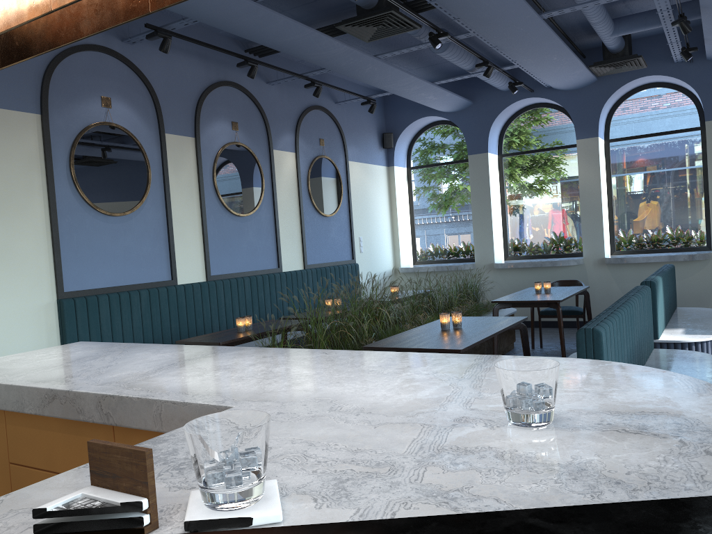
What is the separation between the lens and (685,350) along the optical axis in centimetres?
469

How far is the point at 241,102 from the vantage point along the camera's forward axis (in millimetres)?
7207

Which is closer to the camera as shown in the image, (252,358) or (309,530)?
(309,530)

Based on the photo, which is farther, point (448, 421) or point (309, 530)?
point (448, 421)

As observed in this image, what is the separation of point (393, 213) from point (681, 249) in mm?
4318

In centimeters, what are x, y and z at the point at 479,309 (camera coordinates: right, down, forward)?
(144, 49, 722)

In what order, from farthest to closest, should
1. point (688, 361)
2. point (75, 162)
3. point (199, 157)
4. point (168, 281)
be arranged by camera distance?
1. point (199, 157)
2. point (168, 281)
3. point (75, 162)
4. point (688, 361)

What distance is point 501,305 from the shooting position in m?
6.31

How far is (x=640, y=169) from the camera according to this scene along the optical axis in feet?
28.8

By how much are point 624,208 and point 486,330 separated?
558cm

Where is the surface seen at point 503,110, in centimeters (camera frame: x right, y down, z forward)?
(221, -235, 923)

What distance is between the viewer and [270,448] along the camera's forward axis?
103cm

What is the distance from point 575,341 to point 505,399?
7306mm

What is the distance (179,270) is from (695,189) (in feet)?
22.6

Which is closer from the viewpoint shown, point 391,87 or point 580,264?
point 391,87

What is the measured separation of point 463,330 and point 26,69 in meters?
4.05

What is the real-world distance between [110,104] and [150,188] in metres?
0.85

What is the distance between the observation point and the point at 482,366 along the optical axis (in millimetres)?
1566

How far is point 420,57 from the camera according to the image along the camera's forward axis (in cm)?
838

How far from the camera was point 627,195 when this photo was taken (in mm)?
8888

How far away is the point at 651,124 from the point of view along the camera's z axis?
867 cm

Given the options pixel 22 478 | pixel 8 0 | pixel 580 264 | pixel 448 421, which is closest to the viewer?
pixel 448 421

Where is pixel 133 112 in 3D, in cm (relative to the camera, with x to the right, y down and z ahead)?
(-212, -148, 588)
